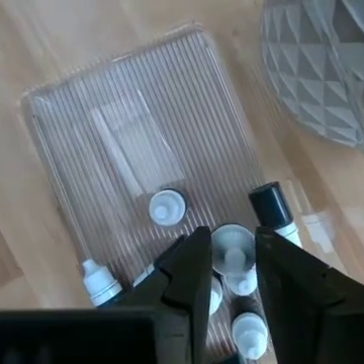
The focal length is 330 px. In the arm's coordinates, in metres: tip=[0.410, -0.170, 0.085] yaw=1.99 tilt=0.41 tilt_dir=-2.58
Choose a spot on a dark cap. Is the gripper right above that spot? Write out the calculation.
Dark cap: pixel (268, 202)
Where the gripper would land: (231, 220)
Gap right in the image: about 0.019 m
Gap up in the image: about 0.010 m
Image right, in the arm's axes = (cos(yaw), sin(yaw)) = (cos(1.99), sin(1.99)) = (-0.407, 0.913)
Image up, in the arm's axes = (-sin(yaw), cos(yaw)) = (-0.913, -0.407)
Move = gap right * image right + gap up * image up = 0.019 * (-0.407, 0.913) + 0.010 * (-0.913, -0.407) = (-0.017, 0.013) m
Goal = tip + move = (0.410, -0.170) + (-0.017, 0.013) = (0.393, -0.157) m
Length of the move = sqrt((-0.017)^2 + 0.013^2) = 0.021 m
Lined up (within 0.02 m)? 0.021 >= 0.02, so no
